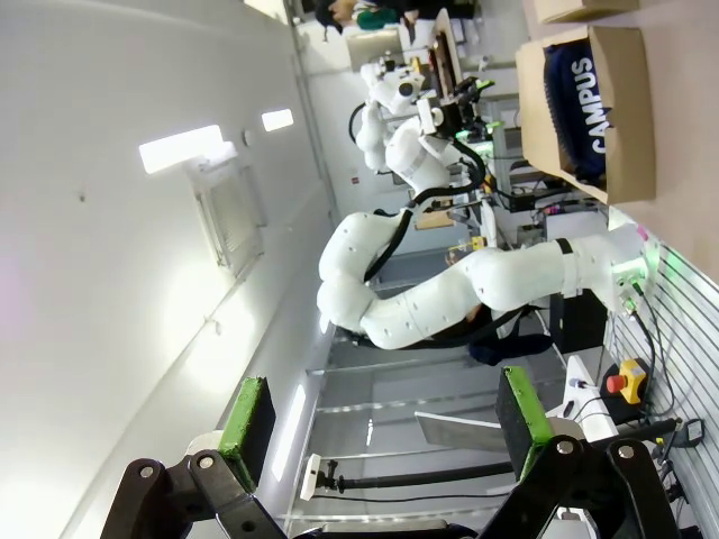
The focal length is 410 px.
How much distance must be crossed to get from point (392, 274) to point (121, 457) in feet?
13.318

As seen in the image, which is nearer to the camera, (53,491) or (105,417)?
(53,491)

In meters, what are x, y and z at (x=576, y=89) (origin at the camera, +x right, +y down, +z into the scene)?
(0.326, -0.283, 0.509)

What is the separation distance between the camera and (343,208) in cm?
628.0

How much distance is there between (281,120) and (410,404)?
3.362 meters

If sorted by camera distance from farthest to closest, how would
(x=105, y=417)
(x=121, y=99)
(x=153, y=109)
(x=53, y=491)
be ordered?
(x=153, y=109) > (x=121, y=99) > (x=105, y=417) > (x=53, y=491)

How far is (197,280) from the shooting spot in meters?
2.436

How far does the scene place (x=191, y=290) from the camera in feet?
7.786

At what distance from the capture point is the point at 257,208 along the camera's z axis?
3461 millimetres

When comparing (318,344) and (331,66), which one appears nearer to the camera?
(318,344)

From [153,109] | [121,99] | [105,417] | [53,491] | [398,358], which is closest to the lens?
[53,491]

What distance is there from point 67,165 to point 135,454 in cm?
136.9

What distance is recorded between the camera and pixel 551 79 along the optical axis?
1.659 ft

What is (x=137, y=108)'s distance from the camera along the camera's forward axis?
76.77 inches

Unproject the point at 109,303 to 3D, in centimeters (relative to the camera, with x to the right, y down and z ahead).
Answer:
(-116.1, 12.1, 165.9)

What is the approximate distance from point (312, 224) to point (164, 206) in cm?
303.3

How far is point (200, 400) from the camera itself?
7.411 ft

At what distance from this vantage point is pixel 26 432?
1.063 m

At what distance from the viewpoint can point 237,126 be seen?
10.724 ft

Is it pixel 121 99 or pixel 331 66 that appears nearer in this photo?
pixel 121 99

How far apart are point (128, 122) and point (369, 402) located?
3050 mm

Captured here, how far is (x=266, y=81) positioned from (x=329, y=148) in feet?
6.330

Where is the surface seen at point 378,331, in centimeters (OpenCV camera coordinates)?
(3.9, 11.5, 86.9)
